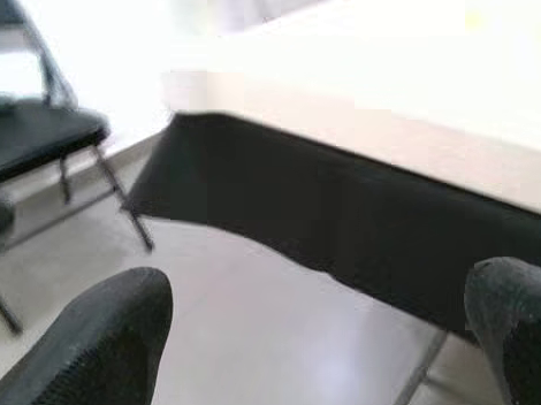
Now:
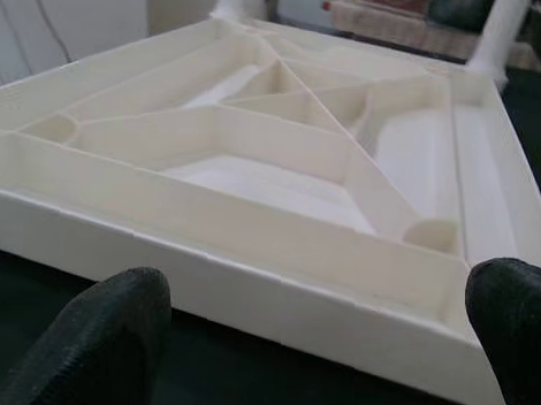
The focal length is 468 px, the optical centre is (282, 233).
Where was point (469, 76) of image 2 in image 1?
out of view
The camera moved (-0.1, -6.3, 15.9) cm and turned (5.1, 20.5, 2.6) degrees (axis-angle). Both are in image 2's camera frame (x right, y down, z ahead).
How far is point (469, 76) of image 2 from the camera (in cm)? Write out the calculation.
Match in image 1: out of view, so can't triangulate
Depth ≈ 50.0 cm
